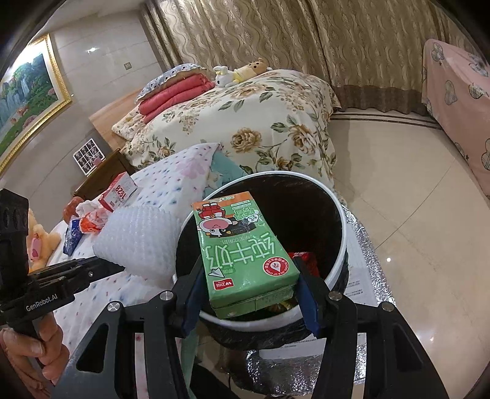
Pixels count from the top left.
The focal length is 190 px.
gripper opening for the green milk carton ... 4.5 centimetres.
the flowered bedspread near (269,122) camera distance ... 70.7 centimetres.
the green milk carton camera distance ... 9.3 centimetres.
